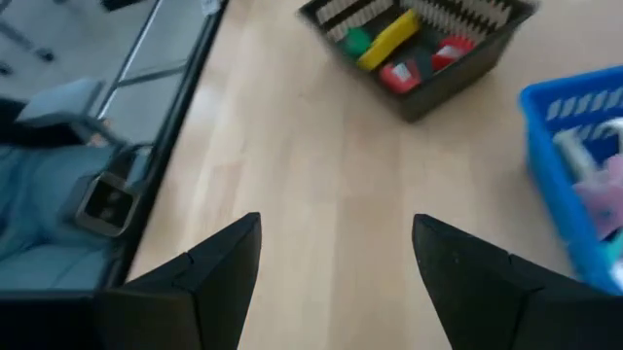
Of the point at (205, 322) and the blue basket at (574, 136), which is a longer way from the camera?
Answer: the blue basket at (574, 136)
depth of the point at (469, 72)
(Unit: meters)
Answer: around 0.224 m
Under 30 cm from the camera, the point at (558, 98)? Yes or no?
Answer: yes
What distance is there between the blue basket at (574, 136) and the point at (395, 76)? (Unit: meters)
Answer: around 0.136 m
